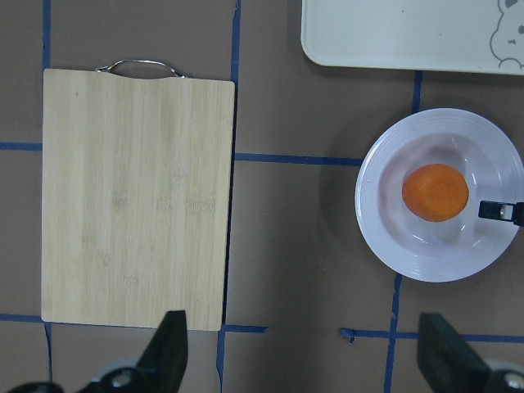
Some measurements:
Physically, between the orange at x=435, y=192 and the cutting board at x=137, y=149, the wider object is the cutting board.
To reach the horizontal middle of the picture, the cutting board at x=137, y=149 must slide right.
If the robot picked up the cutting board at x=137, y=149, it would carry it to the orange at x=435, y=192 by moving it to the right in the frame.
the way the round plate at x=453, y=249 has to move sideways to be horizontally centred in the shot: left.
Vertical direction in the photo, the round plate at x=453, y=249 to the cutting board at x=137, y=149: up.
